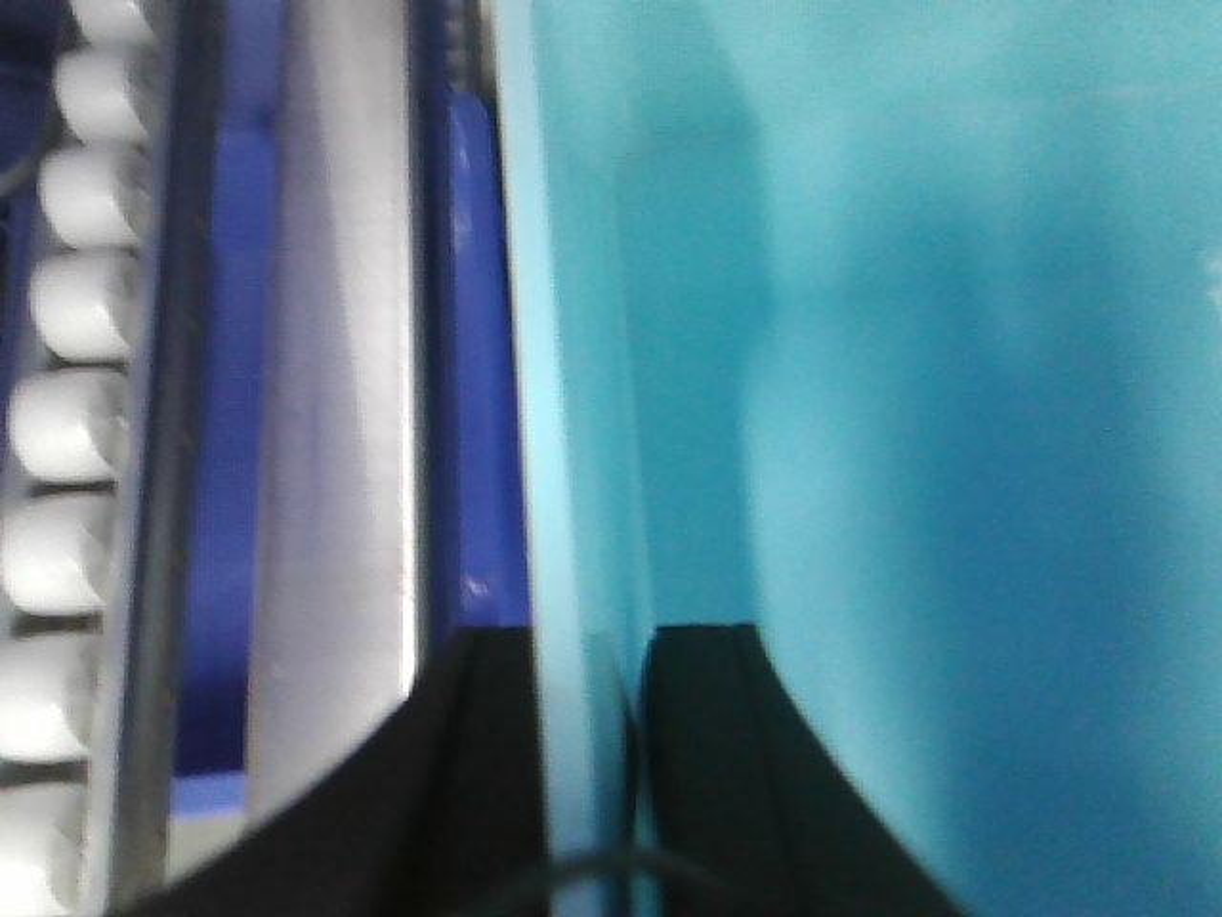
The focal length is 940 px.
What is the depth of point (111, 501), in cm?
25.8
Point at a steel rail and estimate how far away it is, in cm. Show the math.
Pixel: (335, 383)
Endpoints: (270, 406), (415, 413)
Span in pixels = sqrt((415 - 270)^2 + (413 - 406)^2) = 145 px
Physical span: about 3.4 cm
Depth = focal length * physical span / span in pixels = 940 * 3.4 / 145 = 22.0 cm
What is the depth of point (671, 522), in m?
0.208
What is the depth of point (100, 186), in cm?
28.1
